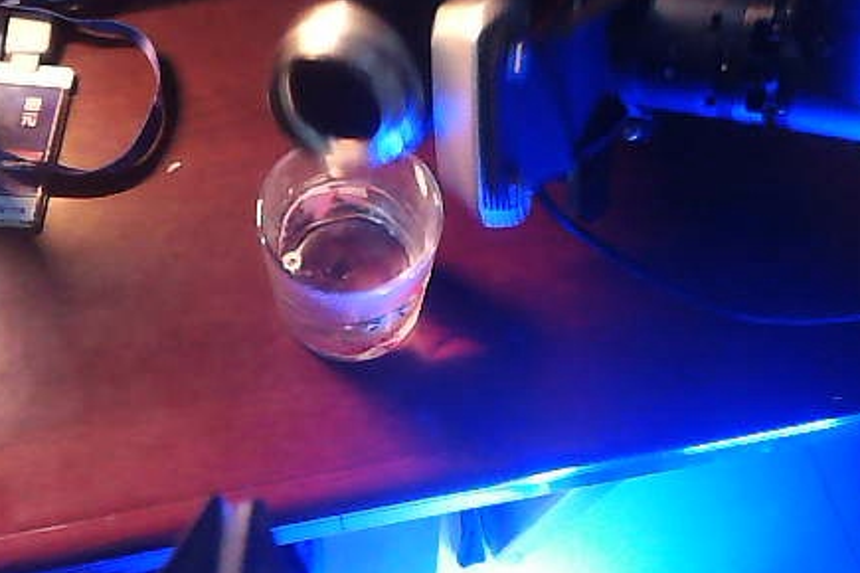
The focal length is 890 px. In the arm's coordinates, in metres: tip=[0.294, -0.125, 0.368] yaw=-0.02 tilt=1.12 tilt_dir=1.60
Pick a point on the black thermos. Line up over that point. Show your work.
Black thermos: pixel (354, 74)
Going straight down, the gripper lands: below the image
Error right in the image ≈ 0.008 m
Error up in the image ≈ 0.168 m
Image right, in the arm's axes = (cos(yaw), sin(yaw)) = (cos(-0.02), sin(-0.02)) = (1.000, -0.020)
Image up, in the arm's axes = (-sin(yaw), cos(yaw)) = (0.020, 1.000)
Move = error right × image right + error up × image up = 0.008 × (1.000, -0.020) + 0.168 × (0.020, 1.000) = (0.011, 0.168) m
Target = tip + move = (0.294, -0.125) + (0.011, 0.168) = (0.305, 0.043) m
Distance to move = √(0.011² + 0.168²) = 0.168 m
Lined up before the move (within 0.02 m)? 0.168 ≥ 0.02, so no
